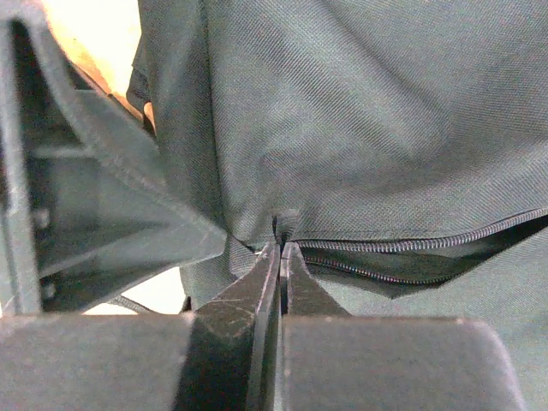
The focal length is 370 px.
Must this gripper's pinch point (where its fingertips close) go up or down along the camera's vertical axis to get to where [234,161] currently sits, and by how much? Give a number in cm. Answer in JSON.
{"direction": "up", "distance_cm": 4.1}

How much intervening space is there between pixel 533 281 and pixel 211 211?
198 millimetres

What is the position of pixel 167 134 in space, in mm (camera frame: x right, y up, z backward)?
(-55, 37, -194)

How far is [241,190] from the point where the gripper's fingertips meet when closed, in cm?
5.3

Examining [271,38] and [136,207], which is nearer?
[136,207]

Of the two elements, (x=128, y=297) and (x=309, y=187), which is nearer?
(x=309, y=187)

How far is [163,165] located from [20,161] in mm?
102

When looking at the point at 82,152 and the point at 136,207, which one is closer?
the point at 82,152

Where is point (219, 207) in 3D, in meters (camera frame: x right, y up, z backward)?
(-0.029, -0.001, -0.201)

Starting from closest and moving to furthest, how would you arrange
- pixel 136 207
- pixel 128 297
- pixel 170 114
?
pixel 136 207 → pixel 170 114 → pixel 128 297

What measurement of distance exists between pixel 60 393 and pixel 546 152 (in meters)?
0.173

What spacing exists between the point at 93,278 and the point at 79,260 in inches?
0.75

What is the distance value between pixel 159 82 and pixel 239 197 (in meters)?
0.070

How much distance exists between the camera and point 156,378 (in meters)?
0.031

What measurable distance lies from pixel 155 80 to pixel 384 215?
0.132m

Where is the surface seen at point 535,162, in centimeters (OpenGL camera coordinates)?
(10.7, 1.8, -14.3)

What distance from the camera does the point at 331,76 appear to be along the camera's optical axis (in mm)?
166

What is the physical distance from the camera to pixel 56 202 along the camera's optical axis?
12.3 cm

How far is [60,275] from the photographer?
0.447 ft

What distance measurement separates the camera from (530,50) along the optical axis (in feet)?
0.500

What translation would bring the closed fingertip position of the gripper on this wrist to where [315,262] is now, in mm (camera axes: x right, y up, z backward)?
(18, -11, -41)

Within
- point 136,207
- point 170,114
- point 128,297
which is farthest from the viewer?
point 128,297

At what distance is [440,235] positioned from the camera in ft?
0.510

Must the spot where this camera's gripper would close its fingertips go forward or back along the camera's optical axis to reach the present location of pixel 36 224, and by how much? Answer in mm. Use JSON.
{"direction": "back", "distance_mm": 29}

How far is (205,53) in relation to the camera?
7.18 inches

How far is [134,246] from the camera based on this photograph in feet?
0.487

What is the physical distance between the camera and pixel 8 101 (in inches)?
3.51
